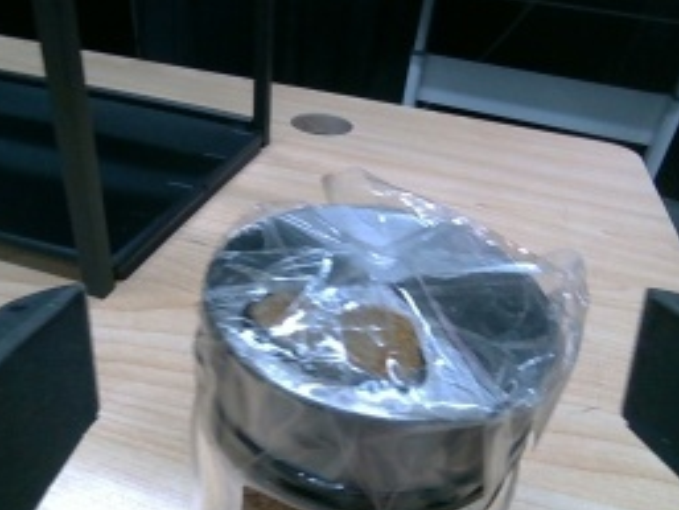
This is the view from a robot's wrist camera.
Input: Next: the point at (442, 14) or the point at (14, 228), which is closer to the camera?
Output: The point at (14, 228).
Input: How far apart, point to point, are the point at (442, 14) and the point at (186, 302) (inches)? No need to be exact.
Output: Approximately 56 inches.
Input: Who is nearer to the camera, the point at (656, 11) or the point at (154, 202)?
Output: The point at (154, 202).
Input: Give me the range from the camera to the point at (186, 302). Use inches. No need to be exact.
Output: Approximately 10 inches.
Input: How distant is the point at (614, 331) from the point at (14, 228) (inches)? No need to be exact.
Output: Approximately 11 inches.
